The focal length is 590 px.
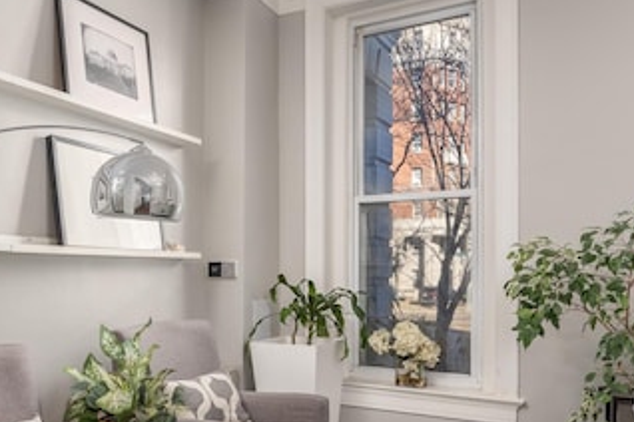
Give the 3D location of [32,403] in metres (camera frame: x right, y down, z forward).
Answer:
(-1.03, 0.69, 2.00)

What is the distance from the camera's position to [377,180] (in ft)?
13.0

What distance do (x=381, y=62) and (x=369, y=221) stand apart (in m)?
1.05

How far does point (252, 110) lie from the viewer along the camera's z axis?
375 cm

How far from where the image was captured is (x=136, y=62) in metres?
3.16

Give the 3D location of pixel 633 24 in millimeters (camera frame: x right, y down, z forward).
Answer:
(1585, -917, 3257)

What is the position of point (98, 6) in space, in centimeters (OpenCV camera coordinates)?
(-108, -99, 298)

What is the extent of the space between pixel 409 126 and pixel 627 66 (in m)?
1.21

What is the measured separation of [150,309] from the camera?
312cm

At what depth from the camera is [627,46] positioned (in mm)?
3255

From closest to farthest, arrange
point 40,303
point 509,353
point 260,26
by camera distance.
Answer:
point 40,303, point 509,353, point 260,26

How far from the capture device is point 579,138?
10.8 feet

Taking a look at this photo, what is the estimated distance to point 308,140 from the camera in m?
3.92

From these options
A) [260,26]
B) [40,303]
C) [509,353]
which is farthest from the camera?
[260,26]

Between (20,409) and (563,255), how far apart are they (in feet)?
8.26

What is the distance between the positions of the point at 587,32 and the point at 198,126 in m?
2.21

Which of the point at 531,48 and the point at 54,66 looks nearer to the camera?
the point at 54,66

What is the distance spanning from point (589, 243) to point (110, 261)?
7.57 feet

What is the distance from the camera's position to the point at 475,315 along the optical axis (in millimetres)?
3565

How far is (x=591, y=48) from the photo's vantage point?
10.9ft

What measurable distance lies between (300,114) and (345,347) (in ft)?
5.08

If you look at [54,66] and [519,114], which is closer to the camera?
[54,66]

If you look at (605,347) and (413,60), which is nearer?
(605,347)
